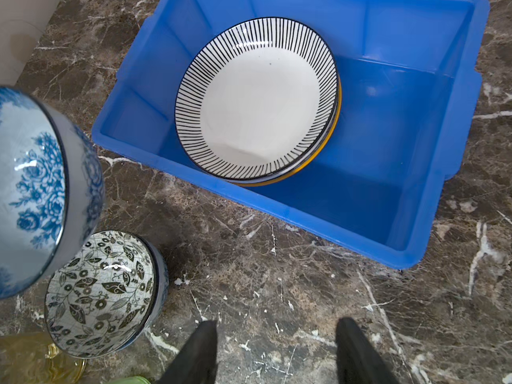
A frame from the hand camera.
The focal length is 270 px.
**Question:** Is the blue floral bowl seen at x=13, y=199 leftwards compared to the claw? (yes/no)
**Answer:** Yes

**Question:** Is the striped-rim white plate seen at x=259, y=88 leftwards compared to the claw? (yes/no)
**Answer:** Yes

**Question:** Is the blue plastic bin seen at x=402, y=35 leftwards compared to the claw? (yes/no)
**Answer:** No

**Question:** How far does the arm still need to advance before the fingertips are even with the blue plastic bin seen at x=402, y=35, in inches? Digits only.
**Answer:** 10.7

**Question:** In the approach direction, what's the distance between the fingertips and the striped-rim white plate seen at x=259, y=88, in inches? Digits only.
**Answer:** 12.0

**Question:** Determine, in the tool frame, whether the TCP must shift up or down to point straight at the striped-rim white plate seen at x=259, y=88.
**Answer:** up

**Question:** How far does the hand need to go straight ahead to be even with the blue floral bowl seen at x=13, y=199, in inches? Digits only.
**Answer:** 4.4

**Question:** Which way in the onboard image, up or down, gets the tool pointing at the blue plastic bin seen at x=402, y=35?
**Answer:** up

